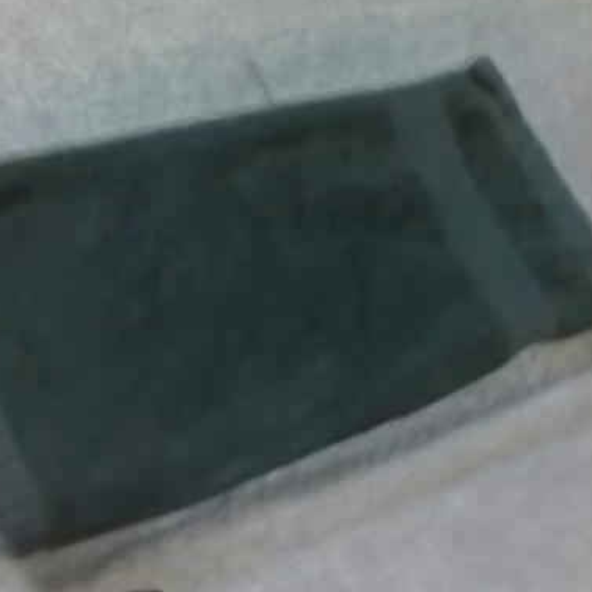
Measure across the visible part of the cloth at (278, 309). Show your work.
Physical span: about 13.3 cm
Opposite edges: (227, 120), (316, 450)
Span in pixels = sqrt((316 - 227)^2 + (450 - 120)^2) = 342 px
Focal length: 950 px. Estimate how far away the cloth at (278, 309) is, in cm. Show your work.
Depth = focal length * physical span / span in pixels = 950 * 13.3 / 342 = 36.9 cm
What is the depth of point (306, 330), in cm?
36.8
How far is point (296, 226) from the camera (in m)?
0.38
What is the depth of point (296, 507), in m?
0.35
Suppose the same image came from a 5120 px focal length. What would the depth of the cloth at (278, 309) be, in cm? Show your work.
Depth = focal length * physical span / span in pixels = 5120 * 13.3 / 342 = 199.1 cm
